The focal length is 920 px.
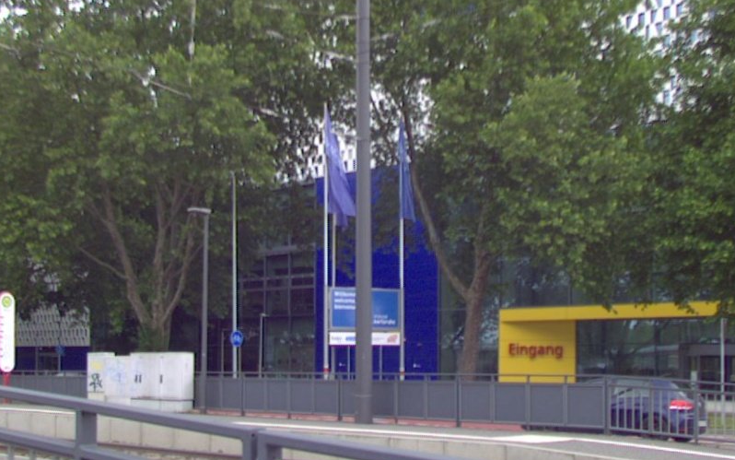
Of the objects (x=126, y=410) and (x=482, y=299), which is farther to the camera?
(x=482, y=299)

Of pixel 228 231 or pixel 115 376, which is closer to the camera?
pixel 115 376

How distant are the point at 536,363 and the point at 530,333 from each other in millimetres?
1839

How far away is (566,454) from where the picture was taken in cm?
1170

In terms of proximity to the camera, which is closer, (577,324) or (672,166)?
(672,166)

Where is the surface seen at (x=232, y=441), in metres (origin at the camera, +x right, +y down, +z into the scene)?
(-2.34, 3.55, 15.56)

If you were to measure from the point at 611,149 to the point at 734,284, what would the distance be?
668 cm

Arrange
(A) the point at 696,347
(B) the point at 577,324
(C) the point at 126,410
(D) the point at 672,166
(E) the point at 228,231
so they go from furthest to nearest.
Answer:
1. (B) the point at 577,324
2. (A) the point at 696,347
3. (E) the point at 228,231
4. (D) the point at 672,166
5. (C) the point at 126,410

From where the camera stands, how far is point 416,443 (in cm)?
1315

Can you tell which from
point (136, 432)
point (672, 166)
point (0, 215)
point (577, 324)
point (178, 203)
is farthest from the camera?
point (577, 324)

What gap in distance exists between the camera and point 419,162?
137 ft

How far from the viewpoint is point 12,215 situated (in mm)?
37083

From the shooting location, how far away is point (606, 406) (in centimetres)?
1484

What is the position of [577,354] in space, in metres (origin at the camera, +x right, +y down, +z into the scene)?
(12.64, 7.37, 55.94)

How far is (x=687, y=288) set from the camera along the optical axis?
112 feet

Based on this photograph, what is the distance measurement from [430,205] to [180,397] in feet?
70.6

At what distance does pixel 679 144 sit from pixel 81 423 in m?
23.2

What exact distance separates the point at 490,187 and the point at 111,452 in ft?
69.8

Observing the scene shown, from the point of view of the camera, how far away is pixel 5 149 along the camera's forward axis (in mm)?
36852

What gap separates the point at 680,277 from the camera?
33494 mm

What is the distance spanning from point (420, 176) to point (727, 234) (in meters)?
13.6

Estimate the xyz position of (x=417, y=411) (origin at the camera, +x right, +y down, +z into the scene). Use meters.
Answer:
(0.95, 3.34, 17.14)

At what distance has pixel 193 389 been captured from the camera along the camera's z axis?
21.1m
